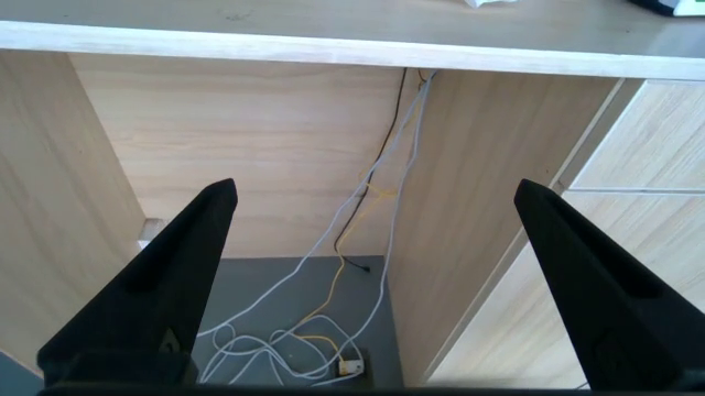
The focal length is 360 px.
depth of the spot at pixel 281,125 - 35.1 inches
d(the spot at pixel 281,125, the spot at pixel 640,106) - 28.4 inches
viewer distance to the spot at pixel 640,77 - 12.5 inches
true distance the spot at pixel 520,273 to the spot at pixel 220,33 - 20.0 inches
